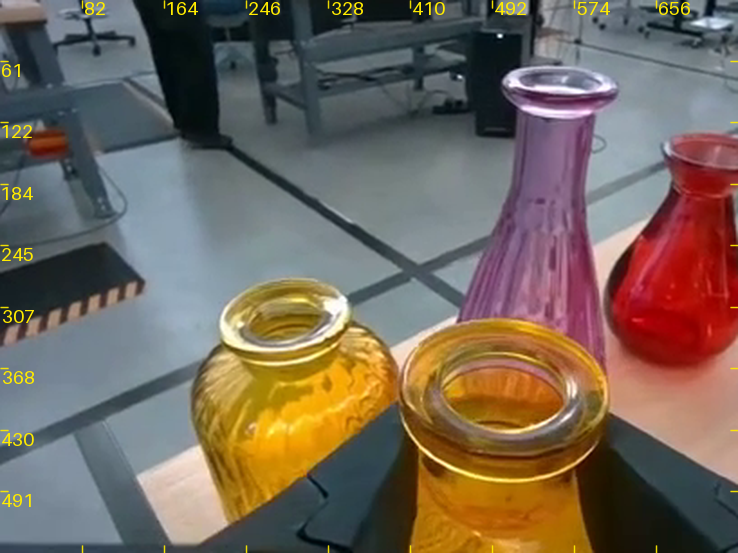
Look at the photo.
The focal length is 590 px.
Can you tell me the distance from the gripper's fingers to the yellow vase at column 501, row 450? 26 mm
